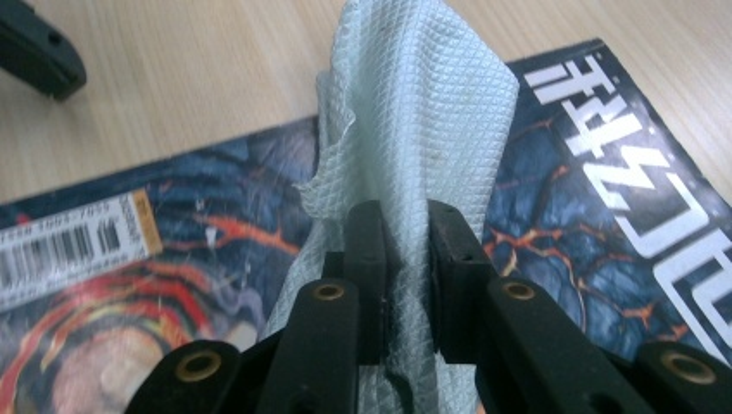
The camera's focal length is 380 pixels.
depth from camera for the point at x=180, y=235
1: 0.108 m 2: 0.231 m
1
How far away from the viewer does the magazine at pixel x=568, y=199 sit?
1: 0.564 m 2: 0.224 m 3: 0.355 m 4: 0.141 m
4
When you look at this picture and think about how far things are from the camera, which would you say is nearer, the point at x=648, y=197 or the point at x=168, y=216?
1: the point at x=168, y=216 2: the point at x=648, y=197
1
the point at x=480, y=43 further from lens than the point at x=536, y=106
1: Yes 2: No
2
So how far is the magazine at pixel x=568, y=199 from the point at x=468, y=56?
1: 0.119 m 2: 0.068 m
2
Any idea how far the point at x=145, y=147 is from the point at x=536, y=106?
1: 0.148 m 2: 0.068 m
1
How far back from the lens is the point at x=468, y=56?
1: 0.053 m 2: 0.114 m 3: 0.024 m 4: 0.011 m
2
